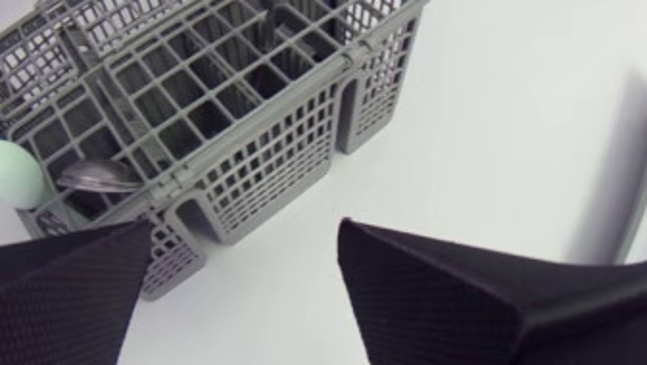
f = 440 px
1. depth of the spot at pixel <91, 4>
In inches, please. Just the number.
8
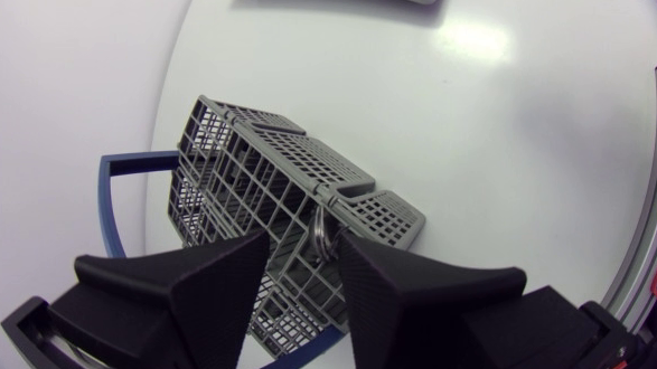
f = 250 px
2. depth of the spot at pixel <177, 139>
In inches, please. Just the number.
18
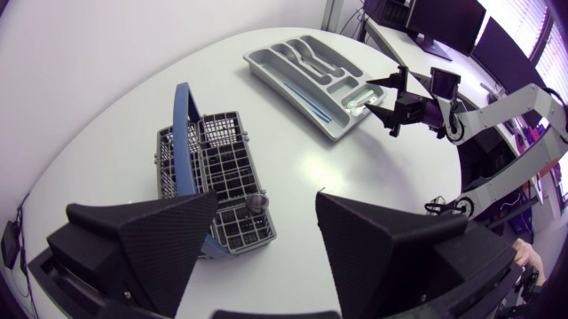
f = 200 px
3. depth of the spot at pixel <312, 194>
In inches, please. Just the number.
15
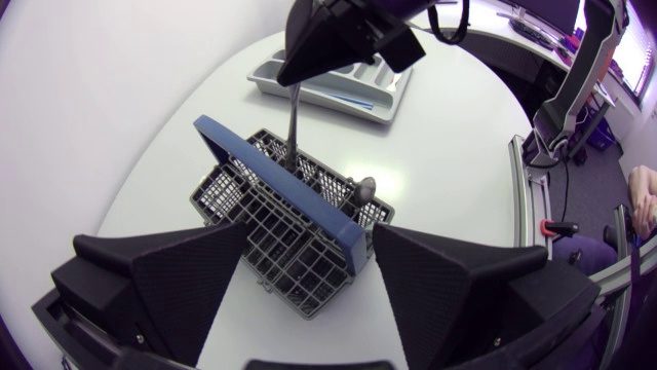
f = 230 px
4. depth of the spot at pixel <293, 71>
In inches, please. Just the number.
7
